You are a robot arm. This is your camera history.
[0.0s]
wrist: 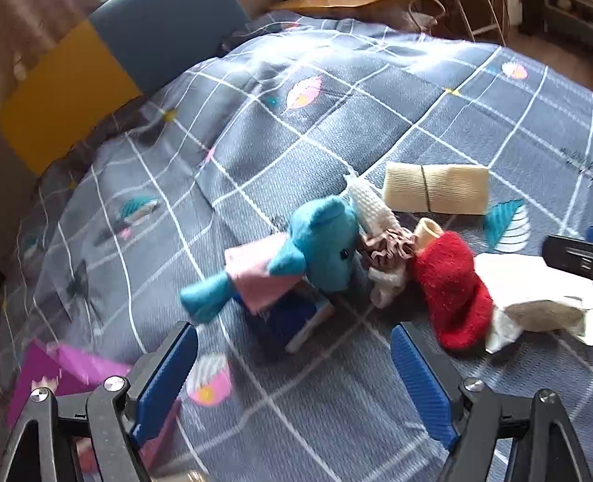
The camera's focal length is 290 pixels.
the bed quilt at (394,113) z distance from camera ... 32.9 cm
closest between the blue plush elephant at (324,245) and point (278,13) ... The blue plush elephant at (324,245)
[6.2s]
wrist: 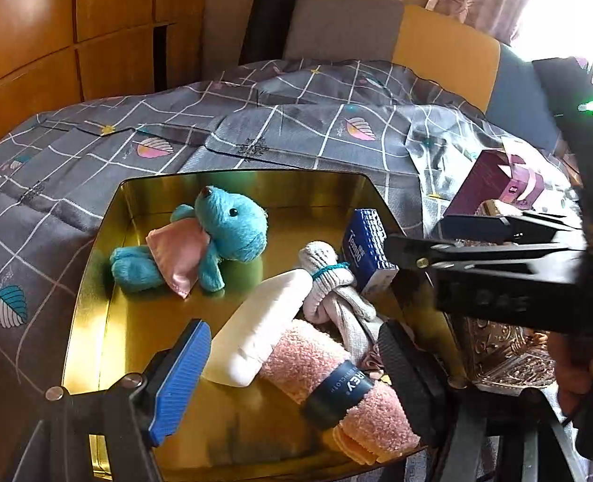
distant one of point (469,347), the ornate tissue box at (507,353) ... Point (469,347)
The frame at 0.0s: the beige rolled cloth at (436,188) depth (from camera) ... 24.0 cm
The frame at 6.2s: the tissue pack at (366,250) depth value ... 24.8 cm
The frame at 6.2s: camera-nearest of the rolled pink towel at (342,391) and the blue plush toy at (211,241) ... The rolled pink towel
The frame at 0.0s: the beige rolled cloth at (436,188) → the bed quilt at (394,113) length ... 14.6 cm
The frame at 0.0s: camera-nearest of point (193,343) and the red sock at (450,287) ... Point (193,343)
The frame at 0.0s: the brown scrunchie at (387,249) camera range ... 21.1 cm
